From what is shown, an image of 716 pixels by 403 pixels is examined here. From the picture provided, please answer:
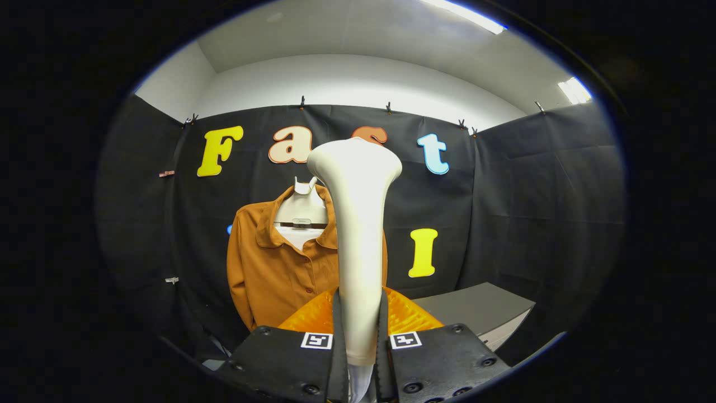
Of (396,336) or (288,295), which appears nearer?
(396,336)

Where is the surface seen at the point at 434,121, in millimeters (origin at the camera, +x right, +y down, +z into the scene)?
(456, -636, 977)

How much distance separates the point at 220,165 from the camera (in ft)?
2.291

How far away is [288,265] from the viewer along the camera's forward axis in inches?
15.81

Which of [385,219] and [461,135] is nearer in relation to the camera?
[385,219]

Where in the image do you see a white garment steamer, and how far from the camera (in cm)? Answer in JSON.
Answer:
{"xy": [358, 234], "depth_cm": 11.9}

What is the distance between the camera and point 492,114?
1.155 m

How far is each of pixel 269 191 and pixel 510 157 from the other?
51.51 inches

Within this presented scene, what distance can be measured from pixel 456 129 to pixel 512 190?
58.3cm

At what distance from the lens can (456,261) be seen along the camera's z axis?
0.975m

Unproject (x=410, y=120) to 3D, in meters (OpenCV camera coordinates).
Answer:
(0.283, -0.605, 0.942)

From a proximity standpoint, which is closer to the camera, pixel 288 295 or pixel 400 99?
pixel 288 295

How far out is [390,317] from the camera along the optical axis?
3.47 inches

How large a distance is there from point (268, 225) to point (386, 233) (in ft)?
1.975

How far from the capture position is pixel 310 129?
82.9 centimetres

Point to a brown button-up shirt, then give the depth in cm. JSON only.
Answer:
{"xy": [274, 263], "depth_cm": 39.8}

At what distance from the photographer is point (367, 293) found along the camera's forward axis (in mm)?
109

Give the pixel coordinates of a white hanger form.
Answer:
[302,210]

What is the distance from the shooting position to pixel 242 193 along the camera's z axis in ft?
2.375

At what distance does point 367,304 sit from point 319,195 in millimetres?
401
